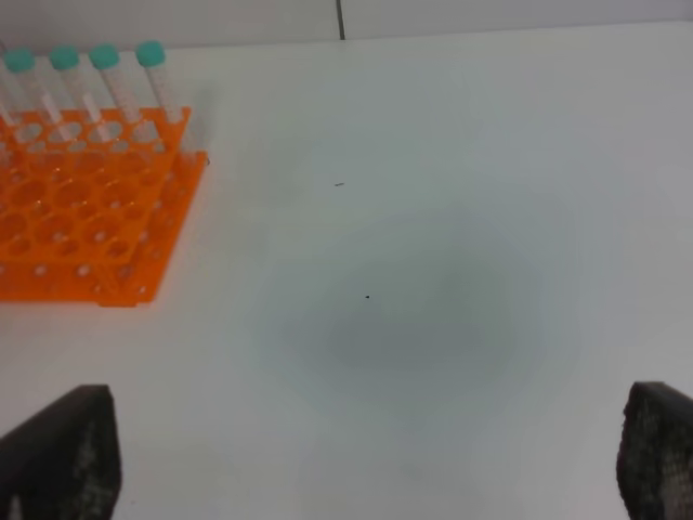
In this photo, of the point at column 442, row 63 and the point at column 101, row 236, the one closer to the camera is the point at column 101, row 236.
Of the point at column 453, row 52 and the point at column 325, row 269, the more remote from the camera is the point at column 453, row 52.
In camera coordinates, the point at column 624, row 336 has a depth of 44.2 cm.
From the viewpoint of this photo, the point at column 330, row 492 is 38.3 cm away.
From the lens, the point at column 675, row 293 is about 46.3 cm away.
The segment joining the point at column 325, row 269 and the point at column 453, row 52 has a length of 31.0 cm.
